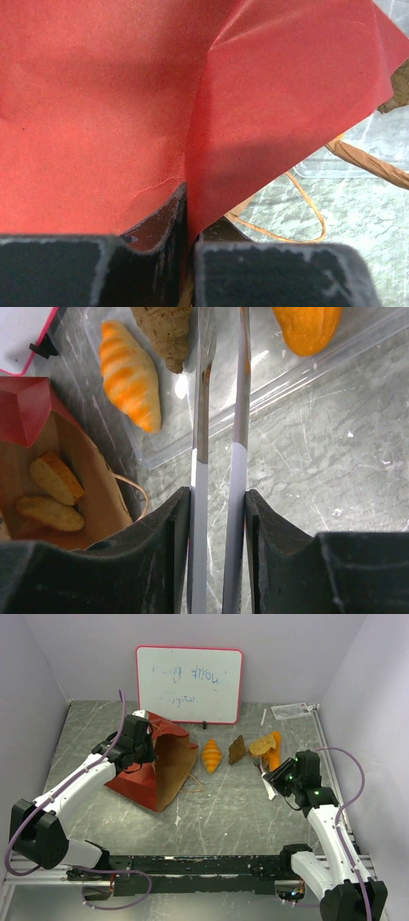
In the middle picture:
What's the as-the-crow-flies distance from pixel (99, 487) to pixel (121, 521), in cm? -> 6.9 centimeters
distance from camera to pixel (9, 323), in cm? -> 46.8 centimeters
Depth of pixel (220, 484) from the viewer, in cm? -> 33.6 centimeters
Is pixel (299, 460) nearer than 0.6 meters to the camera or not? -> Yes
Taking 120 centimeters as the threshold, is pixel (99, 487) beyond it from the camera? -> No
